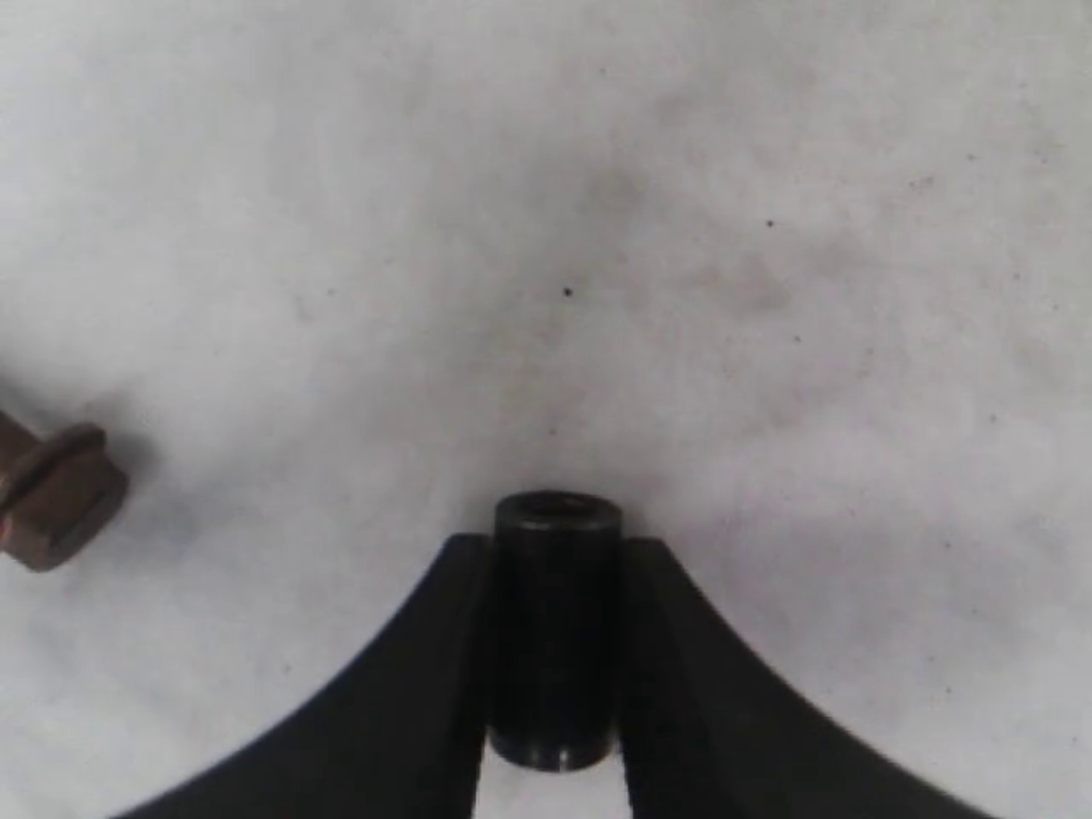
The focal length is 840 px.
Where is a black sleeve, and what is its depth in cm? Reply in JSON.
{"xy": [557, 659], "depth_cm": 10.8}
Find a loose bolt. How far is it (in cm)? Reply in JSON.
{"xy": [53, 497], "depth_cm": 10.4}
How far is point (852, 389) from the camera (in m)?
0.13
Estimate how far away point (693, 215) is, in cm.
12.0
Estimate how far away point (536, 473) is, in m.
0.12
